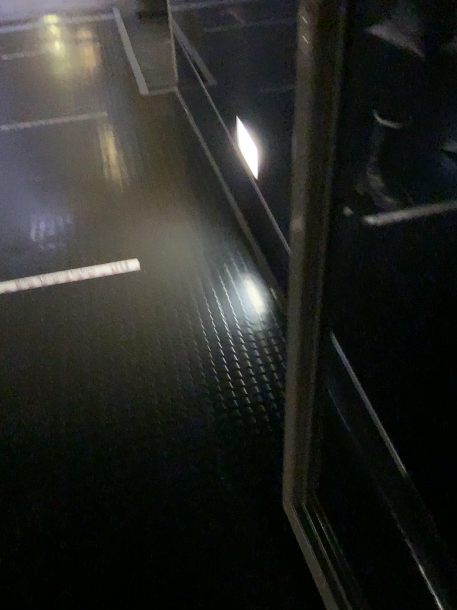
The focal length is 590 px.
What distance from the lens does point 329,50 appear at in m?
0.61

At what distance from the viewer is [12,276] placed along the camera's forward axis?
6.87 ft

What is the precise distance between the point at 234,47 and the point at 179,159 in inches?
29.4

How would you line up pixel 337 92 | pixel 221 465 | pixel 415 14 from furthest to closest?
pixel 221 465 > pixel 337 92 > pixel 415 14

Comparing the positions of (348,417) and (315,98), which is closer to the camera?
(315,98)

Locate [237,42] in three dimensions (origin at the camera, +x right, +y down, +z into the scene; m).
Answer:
(0.03, -0.94, 2.13)

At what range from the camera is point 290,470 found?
1.09 meters

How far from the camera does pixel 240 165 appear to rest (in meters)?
2.14

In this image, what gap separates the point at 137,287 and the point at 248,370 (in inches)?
22.2

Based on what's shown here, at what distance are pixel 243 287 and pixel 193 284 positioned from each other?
0.17 m

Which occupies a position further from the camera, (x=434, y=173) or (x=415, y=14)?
(x=434, y=173)

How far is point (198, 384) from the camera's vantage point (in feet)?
5.36

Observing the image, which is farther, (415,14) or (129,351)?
(129,351)

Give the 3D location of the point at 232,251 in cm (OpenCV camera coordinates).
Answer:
(1, -20, 217)

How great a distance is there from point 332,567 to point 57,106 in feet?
10.5

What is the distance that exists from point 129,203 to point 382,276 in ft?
6.52

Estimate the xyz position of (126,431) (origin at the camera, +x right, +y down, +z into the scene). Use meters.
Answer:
(-0.26, 0.33, 1.52)

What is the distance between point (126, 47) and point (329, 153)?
391 centimetres

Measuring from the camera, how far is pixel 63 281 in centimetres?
205

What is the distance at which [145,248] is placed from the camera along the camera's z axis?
220 centimetres

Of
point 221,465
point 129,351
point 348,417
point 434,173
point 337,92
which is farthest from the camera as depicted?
point 129,351

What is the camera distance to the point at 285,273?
179 cm

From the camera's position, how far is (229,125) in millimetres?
2320
